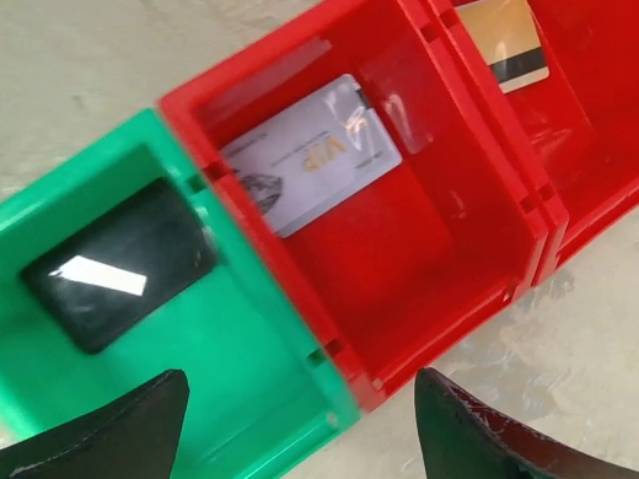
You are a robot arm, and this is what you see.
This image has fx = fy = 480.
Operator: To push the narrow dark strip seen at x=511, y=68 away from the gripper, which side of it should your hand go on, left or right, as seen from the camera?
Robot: left
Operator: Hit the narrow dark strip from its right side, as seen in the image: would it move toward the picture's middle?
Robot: yes
